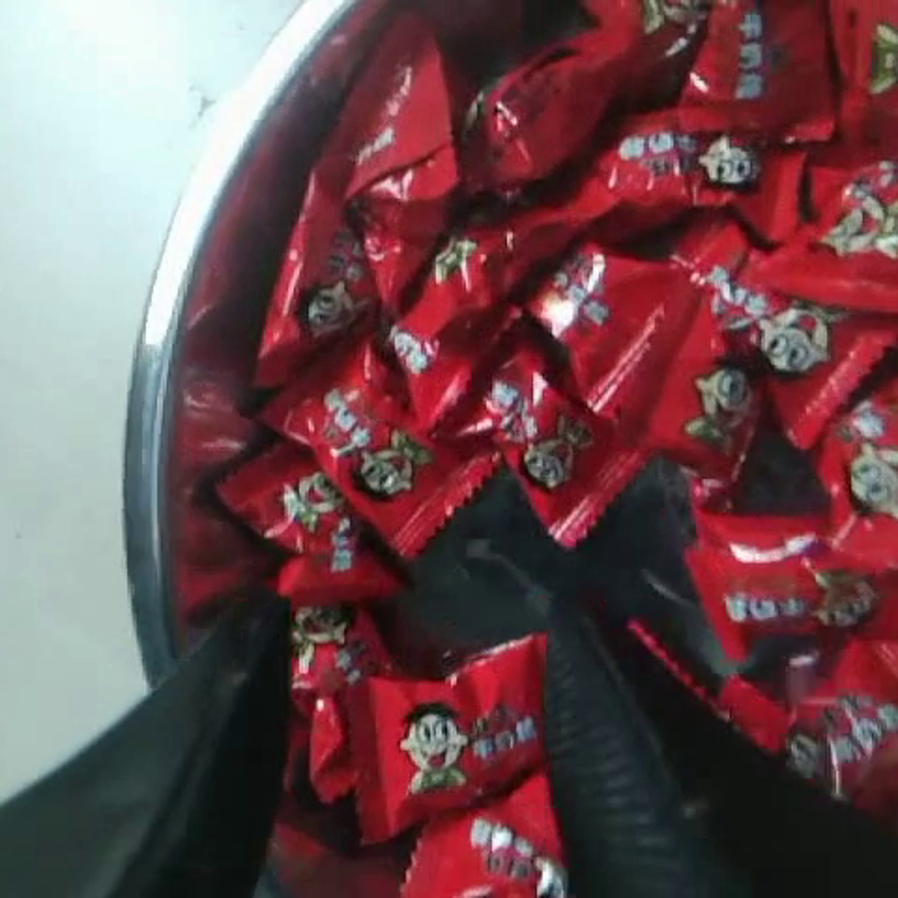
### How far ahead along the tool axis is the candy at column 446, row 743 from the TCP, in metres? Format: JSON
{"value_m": 0.039}

